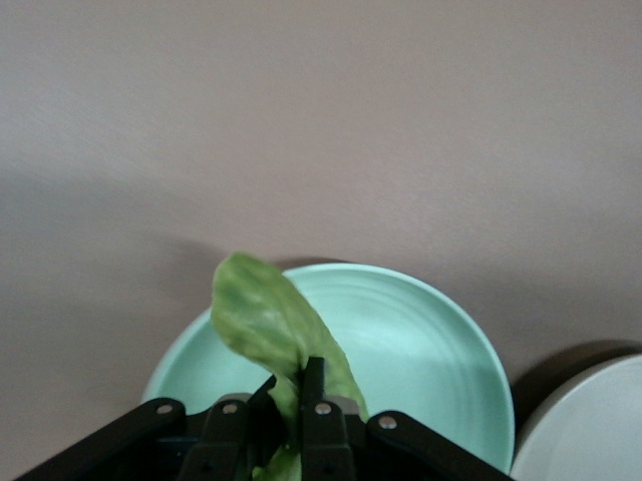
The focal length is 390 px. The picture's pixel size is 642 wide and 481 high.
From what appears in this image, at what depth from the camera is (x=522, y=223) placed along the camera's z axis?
22.4 centimetres

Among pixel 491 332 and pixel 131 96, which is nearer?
pixel 131 96

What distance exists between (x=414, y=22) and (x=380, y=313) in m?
0.157

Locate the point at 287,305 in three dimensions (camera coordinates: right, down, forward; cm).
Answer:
(-1.3, 2.1, 13.7)

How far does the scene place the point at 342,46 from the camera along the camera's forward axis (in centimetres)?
20.2

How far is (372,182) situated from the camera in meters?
0.208

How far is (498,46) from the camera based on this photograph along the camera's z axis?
215mm

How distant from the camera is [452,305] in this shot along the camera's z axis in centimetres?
20.0

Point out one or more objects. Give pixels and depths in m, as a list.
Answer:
- lettuce (266,316): 0.132 m
- green plate (421,340): 0.212 m

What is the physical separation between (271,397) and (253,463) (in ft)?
0.127

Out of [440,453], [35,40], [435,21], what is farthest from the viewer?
[435,21]

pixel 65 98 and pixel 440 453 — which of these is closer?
pixel 440 453

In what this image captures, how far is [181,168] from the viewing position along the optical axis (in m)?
0.193

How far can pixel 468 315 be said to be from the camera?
0.726 ft

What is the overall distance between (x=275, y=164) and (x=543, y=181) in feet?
0.507

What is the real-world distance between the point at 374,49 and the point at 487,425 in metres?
0.210

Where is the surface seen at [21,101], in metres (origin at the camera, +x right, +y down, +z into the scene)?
(-0.141, -0.067, 0.180)

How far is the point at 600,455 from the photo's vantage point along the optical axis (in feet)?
0.773
